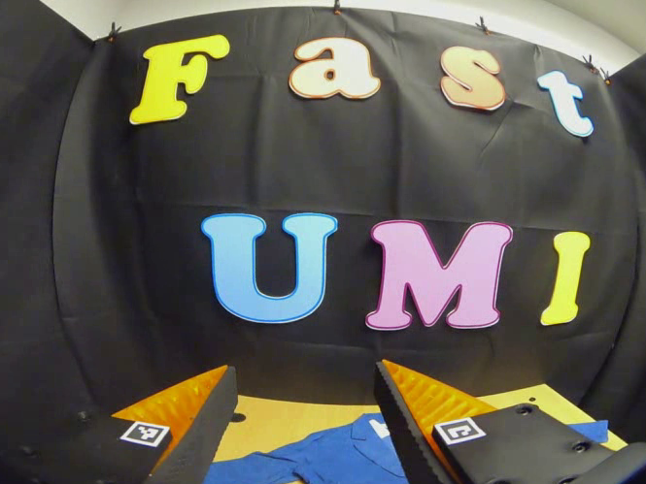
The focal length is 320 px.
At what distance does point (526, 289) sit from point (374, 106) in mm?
697

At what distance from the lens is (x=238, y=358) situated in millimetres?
814

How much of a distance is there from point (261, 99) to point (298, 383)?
2.979 ft

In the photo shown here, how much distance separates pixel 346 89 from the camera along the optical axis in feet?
2.39

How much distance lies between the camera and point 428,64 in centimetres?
71.7

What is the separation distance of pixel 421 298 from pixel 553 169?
1.843 ft

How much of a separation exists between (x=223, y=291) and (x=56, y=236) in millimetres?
523

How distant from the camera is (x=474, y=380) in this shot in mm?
769

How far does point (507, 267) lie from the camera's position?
71.6cm

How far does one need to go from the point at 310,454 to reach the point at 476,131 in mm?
990

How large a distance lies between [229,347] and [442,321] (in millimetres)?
589

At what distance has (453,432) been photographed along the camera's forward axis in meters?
0.07

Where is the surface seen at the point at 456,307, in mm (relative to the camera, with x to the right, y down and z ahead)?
(347, 196, 740)

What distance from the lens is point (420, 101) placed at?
2.333ft

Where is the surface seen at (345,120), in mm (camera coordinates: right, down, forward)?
(61, -350, 736)

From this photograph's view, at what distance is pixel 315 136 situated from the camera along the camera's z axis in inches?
29.11

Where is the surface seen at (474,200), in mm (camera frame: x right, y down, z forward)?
(383, -116, 711)

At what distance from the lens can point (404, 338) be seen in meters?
0.77
